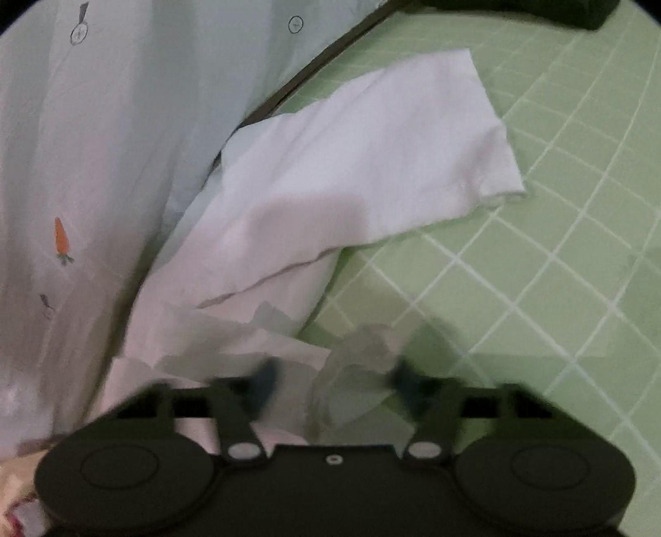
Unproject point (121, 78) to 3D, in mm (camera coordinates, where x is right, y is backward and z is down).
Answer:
(-242, -218, -232)

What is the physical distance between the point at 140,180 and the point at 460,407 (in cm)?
40.3

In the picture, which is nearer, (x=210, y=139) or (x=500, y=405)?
(x=500, y=405)

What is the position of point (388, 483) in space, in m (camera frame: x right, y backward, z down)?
(0.009, -0.047, 0.036)

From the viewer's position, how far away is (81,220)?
11.42 inches

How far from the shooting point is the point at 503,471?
0.045m

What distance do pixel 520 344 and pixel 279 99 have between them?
1.292ft

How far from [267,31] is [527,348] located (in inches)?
16.38

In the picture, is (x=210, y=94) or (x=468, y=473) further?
(x=210, y=94)

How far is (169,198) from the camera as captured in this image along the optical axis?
0.351 meters

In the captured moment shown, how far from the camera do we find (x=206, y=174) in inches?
14.35

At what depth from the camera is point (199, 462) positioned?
0.159 feet

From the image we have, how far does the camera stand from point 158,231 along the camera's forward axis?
36.5 cm

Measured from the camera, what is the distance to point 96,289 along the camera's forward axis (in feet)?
1.159

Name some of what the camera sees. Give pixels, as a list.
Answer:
- sheet (557, 247)

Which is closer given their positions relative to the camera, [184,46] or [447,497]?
[447,497]

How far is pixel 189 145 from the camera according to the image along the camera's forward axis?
0.324 m

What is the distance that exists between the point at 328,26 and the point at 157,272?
1.275 ft
